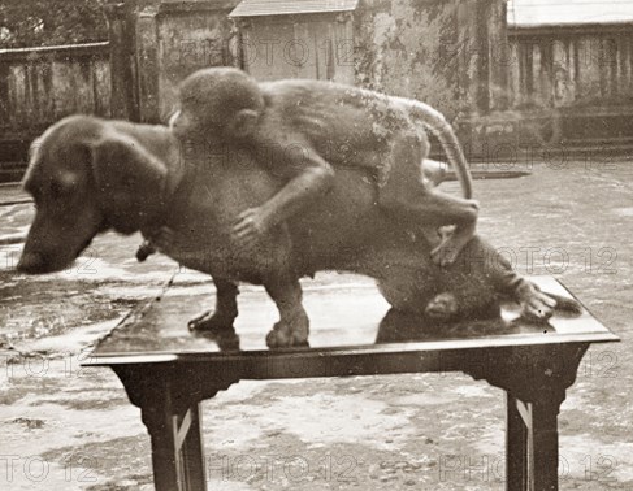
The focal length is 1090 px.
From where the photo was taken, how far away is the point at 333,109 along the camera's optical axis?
224cm

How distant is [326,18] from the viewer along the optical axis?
40.7ft

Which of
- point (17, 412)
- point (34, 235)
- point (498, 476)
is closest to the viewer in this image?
point (34, 235)

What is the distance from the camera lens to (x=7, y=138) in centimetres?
1349

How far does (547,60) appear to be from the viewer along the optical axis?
43.3 feet

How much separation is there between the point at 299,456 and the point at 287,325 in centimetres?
151

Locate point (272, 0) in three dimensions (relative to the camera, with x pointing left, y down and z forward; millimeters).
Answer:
(524, -2904, 12844)

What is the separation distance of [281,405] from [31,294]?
275cm

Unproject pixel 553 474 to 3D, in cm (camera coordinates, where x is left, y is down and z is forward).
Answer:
(-50, 49, 232)

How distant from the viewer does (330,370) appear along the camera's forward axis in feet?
7.03

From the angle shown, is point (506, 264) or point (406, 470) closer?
point (506, 264)

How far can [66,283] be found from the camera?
6.64 metres

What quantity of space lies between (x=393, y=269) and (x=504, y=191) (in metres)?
7.63

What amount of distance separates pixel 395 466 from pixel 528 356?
4.66ft

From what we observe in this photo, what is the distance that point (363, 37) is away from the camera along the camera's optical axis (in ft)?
41.4

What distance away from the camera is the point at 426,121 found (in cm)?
236

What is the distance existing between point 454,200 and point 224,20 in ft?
37.6

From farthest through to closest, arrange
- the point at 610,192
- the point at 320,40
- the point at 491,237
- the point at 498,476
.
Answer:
the point at 320,40, the point at 610,192, the point at 491,237, the point at 498,476

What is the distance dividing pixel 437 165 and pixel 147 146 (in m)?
0.66

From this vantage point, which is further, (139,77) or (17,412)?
(139,77)

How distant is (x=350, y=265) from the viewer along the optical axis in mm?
2318

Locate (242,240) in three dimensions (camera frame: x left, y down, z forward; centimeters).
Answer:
(14, -1, 212)
